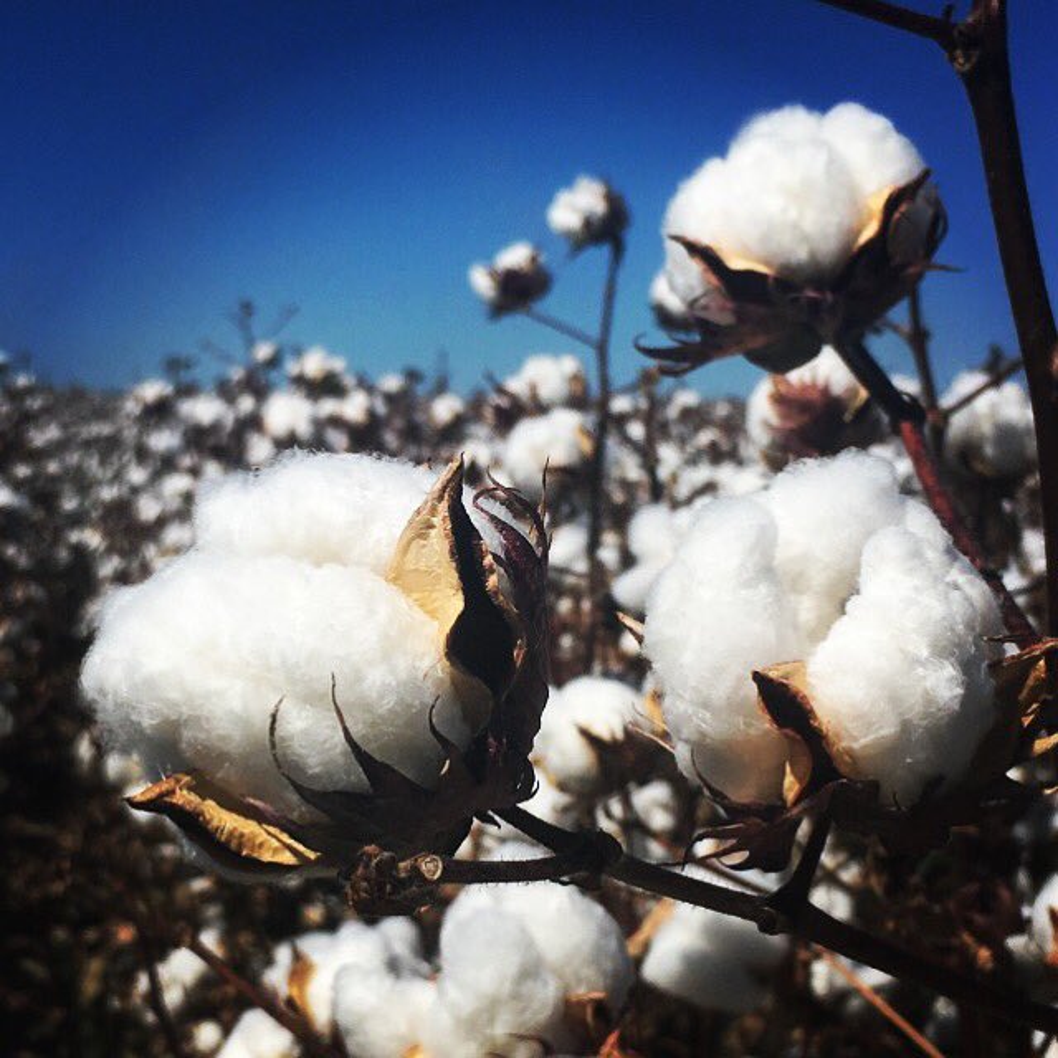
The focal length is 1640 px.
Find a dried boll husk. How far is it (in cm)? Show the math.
Pixel: (481, 681)
Opposite edges: (270, 873), (544, 536)
Apparent size = √((544 − 270)² + (873 − 536)²) = 434 px
True size ≈ 6.8 cm
Depth = focal length × true size / apparent size = 1640 × 6.8 / 434 = 25.7 cm
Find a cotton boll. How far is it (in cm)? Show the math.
Pixel: (268, 667)
Opposite edges: (90, 657), (453, 690)
Apparent size = √((453 − 90)² + (690 − 657)²) = 364 px
True size ≈ 5.6 cm
Depth = focal length × true size / apparent size = 1640 × 5.6 / 364 = 25.2 cm
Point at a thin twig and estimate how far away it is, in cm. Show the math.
Pixel: (600, 455)
Opposite edges: (587, 670), (614, 240)
Apparent size = √((614 − 587)² + (670 − 240)²) = 431 px
True size ≈ 23.1 cm
Depth = focal length × true size / apparent size = 1640 × 23.1 / 431 = 87.9 cm
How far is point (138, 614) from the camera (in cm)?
25.7
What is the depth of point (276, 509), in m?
0.262
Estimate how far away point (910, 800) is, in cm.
26.3
